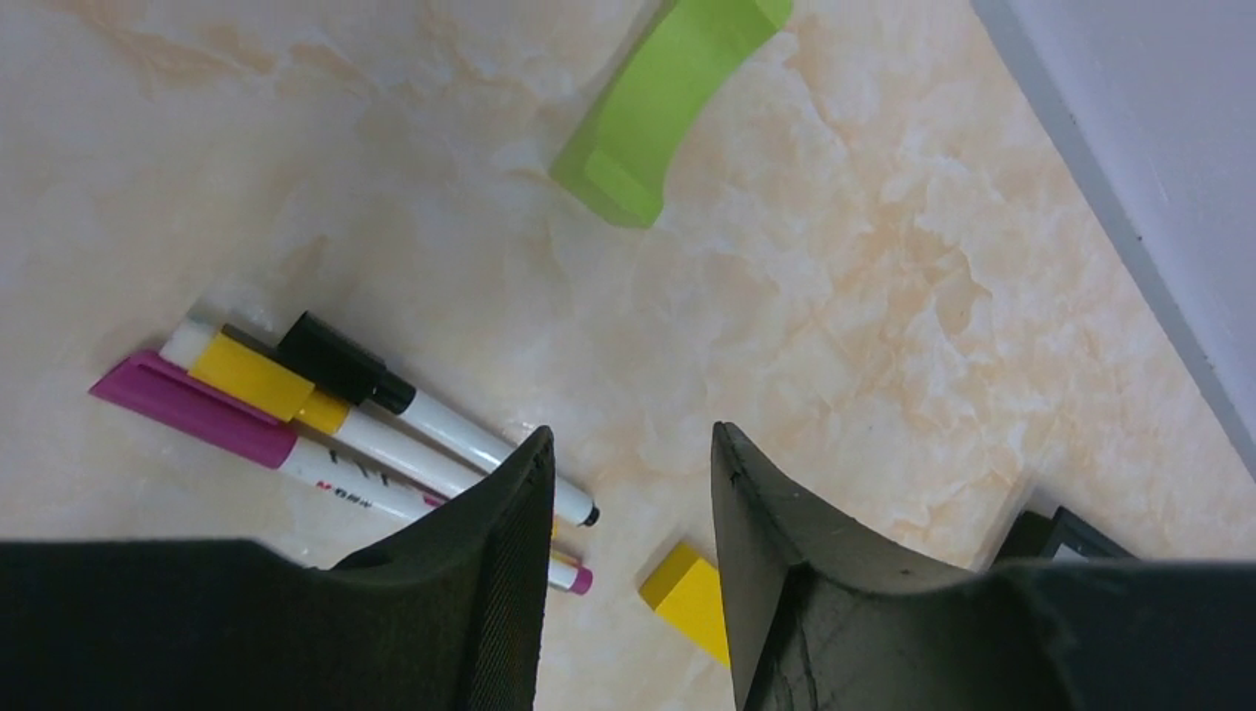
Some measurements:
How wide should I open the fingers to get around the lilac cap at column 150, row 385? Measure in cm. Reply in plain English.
The lilac cap at column 150, row 385 is approximately 1.2 centimeters in width.

